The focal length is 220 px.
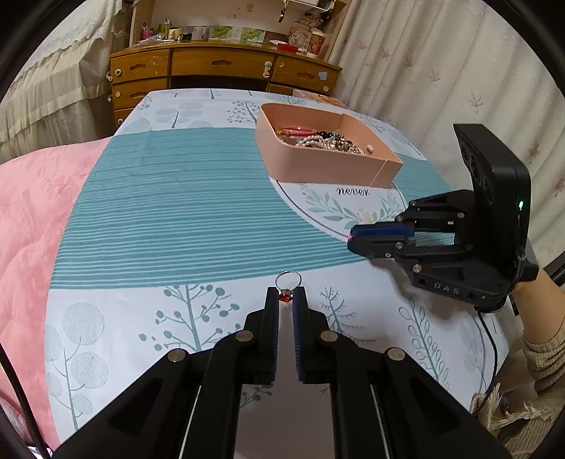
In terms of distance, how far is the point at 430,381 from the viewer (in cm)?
4.7

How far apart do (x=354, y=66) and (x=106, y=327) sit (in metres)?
1.27

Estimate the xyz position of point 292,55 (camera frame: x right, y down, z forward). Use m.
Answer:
(0.052, -0.878, 0.760)

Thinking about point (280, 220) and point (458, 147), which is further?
point (458, 147)

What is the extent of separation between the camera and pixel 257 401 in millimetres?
109

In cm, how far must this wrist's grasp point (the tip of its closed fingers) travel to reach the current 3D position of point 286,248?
5.9

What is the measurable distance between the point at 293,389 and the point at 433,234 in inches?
10.85

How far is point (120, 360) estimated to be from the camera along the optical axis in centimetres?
9.8

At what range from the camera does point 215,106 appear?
31.8cm

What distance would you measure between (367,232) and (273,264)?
0.297 feet

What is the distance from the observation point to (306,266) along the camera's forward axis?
17.7 cm

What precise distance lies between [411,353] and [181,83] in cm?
125.1

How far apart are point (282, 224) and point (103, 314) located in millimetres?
170

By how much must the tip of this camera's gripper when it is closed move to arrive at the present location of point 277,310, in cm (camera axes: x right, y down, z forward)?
(-0.2, -0.1, -3.0)

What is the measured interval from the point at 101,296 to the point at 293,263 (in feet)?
0.52

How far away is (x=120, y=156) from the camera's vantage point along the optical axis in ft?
0.66

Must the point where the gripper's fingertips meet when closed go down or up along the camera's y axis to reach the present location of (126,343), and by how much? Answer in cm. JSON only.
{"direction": "down", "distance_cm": 3.4}

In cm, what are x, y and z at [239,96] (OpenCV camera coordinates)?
(-8.5, -29.3, 36.9)

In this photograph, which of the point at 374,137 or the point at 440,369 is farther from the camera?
the point at 374,137

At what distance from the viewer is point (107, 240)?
142 millimetres

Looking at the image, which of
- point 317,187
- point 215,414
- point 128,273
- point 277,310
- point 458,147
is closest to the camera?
point 215,414

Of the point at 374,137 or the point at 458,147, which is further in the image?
the point at 458,147

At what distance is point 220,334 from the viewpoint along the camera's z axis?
130mm

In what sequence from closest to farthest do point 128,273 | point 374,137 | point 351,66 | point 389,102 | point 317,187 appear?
1. point 128,273
2. point 317,187
3. point 374,137
4. point 389,102
5. point 351,66

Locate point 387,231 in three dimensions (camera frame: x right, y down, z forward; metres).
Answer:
(0.094, -0.007, 0.177)

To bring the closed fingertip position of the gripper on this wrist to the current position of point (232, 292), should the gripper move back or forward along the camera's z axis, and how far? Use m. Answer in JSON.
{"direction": "forward", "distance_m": 0.019}

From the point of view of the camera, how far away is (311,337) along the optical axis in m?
0.08
